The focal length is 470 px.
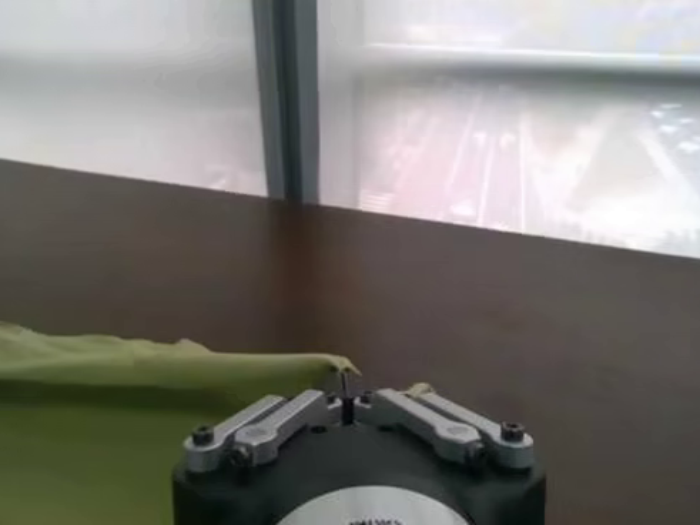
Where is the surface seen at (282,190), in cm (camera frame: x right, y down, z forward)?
(-12.0, -12.7, 83.2)

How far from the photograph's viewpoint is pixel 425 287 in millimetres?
464

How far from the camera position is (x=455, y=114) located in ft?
2.353

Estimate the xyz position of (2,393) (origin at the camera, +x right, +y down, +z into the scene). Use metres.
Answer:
(-0.249, 0.093, 0.317)

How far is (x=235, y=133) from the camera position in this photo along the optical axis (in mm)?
813

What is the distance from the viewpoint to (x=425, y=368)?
0.372 m

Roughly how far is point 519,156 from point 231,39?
1.579 feet

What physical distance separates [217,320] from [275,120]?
45.1 cm

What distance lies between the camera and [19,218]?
600 millimetres

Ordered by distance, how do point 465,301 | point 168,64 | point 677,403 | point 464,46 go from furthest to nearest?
point 168,64 → point 464,46 → point 465,301 → point 677,403

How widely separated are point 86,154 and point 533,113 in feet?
2.710

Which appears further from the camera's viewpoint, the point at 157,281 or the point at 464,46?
the point at 464,46

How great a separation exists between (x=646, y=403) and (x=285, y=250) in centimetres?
35.7

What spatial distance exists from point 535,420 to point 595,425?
3.9 centimetres

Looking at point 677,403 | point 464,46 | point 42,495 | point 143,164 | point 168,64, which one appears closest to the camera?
point 42,495

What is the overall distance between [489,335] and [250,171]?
1.878ft

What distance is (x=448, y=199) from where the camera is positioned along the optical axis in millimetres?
781

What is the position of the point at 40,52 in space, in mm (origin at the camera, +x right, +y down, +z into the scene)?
(-570, -387, 829)

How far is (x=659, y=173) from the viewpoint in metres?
0.681

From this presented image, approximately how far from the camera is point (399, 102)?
0.730 metres

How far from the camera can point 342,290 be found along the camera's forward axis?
463 mm

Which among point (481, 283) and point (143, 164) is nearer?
point (481, 283)

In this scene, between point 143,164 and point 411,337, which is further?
point 143,164
